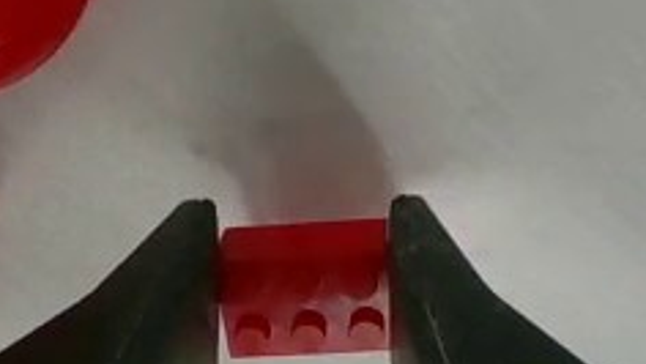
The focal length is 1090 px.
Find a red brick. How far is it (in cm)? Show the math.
Location: (305, 288)
Edges: (301, 222), (308, 354)
Size in the image = √((308 - 301)² + (354 - 222)²) = 132 px
True size ≈ 1.7 cm
Distance = focal length · true size / size in the image = 1090 · 1.7 / 132 = 14.0 cm
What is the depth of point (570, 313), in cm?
16.5
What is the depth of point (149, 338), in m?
0.095
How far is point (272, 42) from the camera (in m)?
0.151
